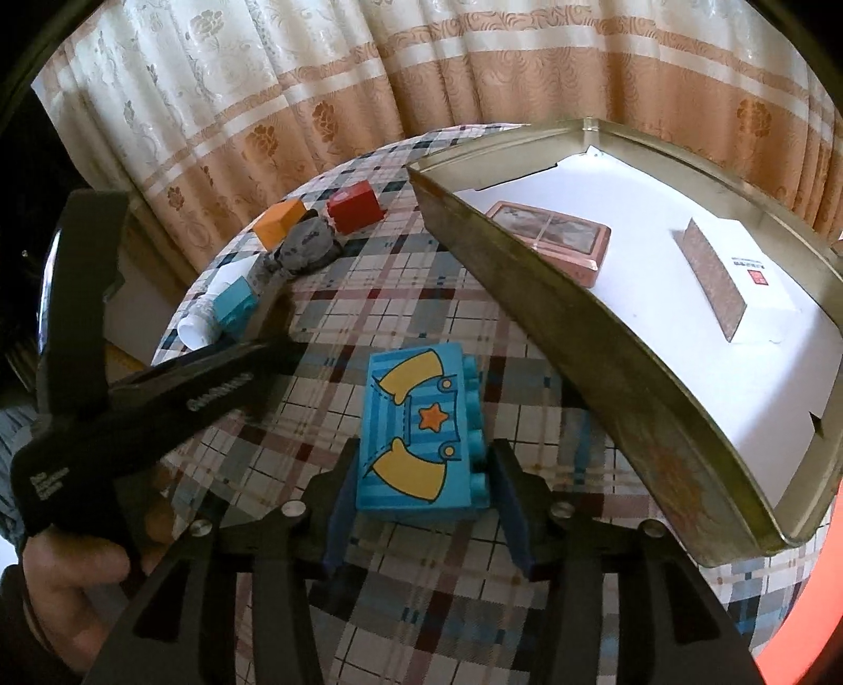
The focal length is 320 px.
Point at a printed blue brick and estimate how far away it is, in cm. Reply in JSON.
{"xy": [422, 437], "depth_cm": 10.6}
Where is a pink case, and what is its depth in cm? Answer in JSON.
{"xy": [554, 241], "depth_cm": 14.9}
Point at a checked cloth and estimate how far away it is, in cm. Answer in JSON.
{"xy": [399, 295], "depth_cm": 19.7}
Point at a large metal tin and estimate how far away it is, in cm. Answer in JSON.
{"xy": [569, 311], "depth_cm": 10.4}
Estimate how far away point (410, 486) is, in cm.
9.7
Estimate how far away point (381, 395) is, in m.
0.119
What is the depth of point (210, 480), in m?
0.145
